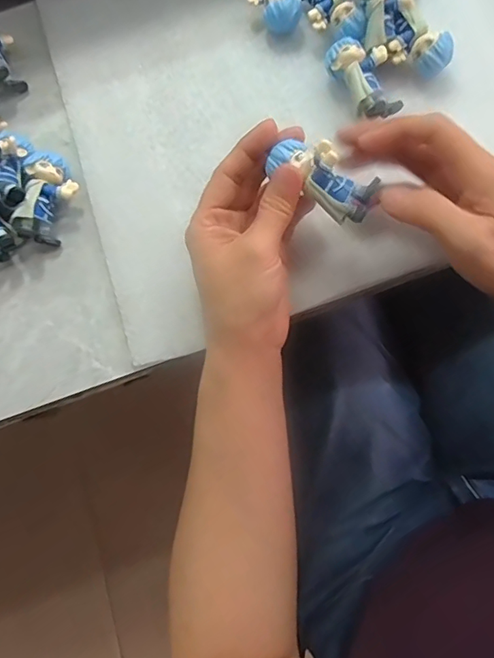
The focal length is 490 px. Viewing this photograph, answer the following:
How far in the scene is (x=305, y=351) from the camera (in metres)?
0.460

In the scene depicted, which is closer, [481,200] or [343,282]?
[481,200]

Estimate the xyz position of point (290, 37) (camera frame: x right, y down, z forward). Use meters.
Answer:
(0.033, -0.219, 0.353)

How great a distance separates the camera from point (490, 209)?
244 mm

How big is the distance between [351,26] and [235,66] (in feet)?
0.282

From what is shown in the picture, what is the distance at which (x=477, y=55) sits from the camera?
13.33 inches

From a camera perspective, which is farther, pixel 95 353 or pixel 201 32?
pixel 201 32

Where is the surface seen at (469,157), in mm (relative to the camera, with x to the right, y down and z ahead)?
(114, -89, 244)

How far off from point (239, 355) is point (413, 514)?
10.69 inches

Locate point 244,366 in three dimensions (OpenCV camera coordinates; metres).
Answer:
(-0.001, 0.020, 0.271)

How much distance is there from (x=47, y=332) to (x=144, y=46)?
0.742 feet

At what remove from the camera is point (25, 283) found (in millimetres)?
337

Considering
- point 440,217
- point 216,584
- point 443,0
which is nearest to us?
point 440,217

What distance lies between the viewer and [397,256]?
31.6 cm

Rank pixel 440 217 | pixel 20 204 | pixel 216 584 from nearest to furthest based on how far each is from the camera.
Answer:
pixel 440 217, pixel 216 584, pixel 20 204

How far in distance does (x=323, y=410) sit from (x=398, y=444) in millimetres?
79

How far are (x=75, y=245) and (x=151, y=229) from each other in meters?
0.054

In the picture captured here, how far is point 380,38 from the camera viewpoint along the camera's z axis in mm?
316

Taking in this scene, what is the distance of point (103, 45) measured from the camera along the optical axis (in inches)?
14.33

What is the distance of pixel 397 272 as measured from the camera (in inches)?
12.45

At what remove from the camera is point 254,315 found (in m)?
0.264

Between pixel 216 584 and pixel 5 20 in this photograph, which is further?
pixel 5 20

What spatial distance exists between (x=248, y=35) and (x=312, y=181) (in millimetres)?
169
